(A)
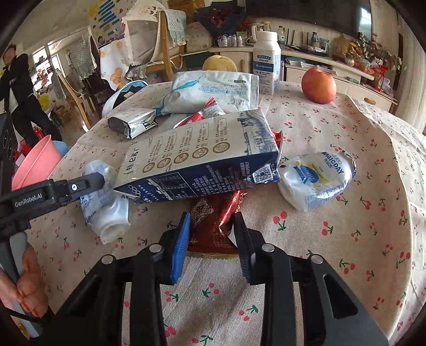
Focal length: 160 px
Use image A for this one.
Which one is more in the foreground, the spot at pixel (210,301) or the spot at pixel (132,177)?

the spot at pixel (210,301)

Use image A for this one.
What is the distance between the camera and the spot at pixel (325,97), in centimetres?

23.5 centimeters

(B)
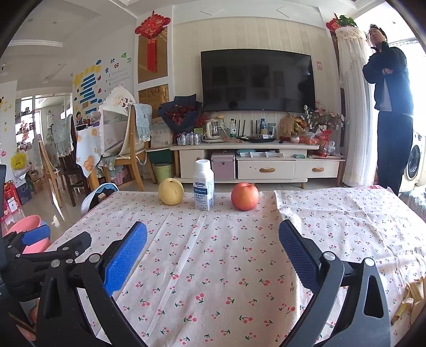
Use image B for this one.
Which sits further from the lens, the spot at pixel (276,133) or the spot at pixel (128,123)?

the spot at pixel (276,133)

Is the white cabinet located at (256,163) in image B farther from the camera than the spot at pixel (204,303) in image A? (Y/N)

Y

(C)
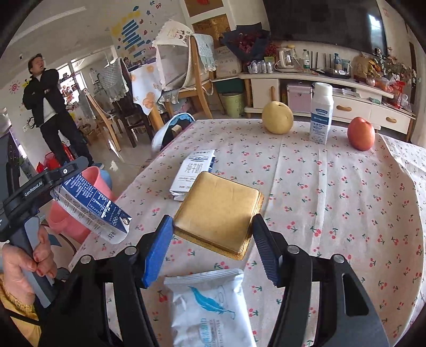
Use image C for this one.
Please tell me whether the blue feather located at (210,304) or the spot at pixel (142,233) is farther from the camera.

the spot at pixel (142,233)

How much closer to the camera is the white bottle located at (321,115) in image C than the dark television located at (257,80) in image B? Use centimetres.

115.3 centimeters

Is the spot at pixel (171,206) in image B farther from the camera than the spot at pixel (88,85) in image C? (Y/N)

N

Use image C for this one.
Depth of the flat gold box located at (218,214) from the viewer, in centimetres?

11.9 centimeters

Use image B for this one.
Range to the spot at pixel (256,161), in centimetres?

145.5 centimeters

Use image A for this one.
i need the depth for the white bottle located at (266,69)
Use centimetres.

25.2 centimeters

